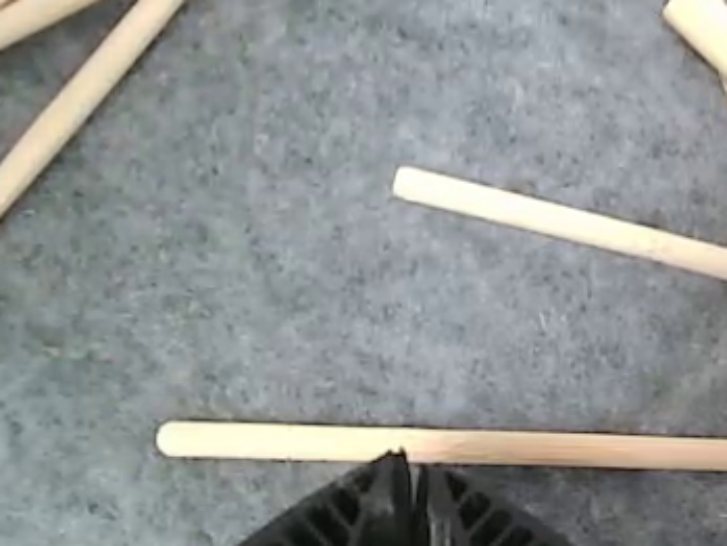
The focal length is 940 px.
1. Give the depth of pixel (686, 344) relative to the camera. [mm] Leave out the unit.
166
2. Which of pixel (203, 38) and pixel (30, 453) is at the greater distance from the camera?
pixel (203, 38)
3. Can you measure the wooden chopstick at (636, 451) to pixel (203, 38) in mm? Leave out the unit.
109
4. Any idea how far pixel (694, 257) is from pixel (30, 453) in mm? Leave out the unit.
119
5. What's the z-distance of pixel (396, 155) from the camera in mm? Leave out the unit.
177
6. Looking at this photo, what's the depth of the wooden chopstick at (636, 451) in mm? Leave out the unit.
157
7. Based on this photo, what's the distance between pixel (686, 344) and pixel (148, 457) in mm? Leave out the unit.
95
